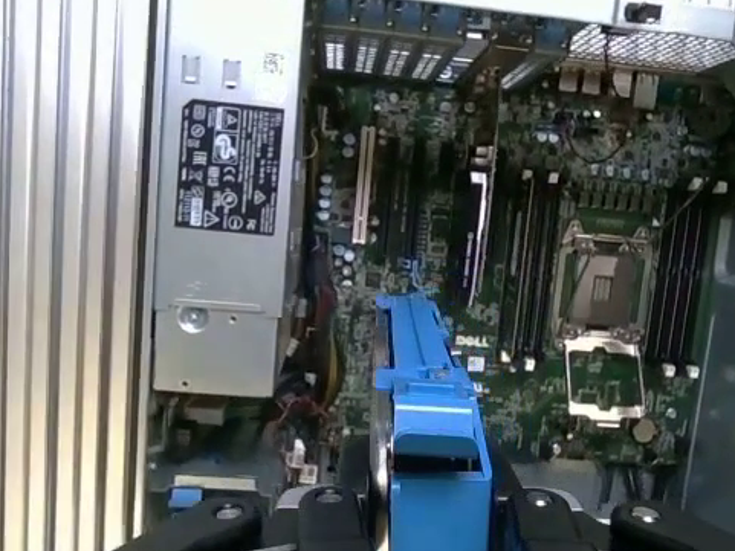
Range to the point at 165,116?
30.2 centimetres
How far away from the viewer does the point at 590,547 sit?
9.5 centimetres
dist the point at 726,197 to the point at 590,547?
46.0 centimetres
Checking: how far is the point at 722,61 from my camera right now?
38.7 centimetres
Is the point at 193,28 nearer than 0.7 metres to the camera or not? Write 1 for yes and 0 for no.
1
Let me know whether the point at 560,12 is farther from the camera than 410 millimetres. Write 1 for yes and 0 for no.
0
